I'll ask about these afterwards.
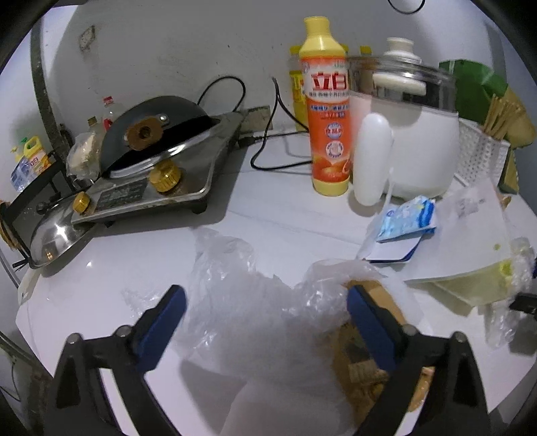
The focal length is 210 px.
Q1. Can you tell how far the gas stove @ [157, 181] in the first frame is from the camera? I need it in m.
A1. ~0.217 m

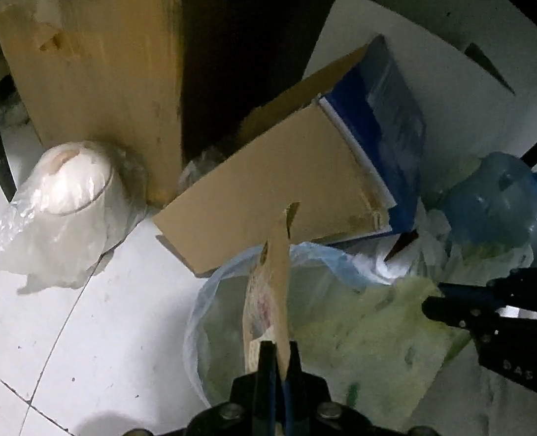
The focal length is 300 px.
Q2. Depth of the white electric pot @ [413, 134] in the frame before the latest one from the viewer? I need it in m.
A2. ~0.163 m

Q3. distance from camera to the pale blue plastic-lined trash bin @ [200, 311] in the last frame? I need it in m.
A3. ~0.282 m

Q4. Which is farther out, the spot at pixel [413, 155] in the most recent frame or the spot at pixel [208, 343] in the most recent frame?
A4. The spot at pixel [413, 155] in the most recent frame

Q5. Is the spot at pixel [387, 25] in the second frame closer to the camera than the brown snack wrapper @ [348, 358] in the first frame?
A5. No

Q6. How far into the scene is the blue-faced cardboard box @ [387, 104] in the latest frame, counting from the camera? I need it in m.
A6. ~0.328 m

